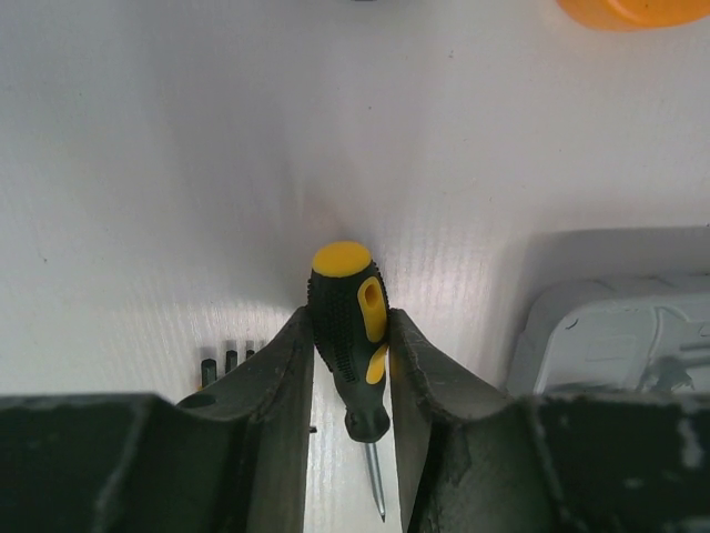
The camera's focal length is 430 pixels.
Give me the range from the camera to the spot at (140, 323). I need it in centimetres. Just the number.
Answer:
14.5
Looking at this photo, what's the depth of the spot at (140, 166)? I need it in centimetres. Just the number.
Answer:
12.2
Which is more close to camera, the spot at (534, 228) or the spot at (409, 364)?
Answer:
spot at (409, 364)
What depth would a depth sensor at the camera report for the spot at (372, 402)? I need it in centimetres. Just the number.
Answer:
15.5
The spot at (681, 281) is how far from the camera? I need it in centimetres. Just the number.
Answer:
17.0
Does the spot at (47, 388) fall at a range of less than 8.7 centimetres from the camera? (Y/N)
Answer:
N.
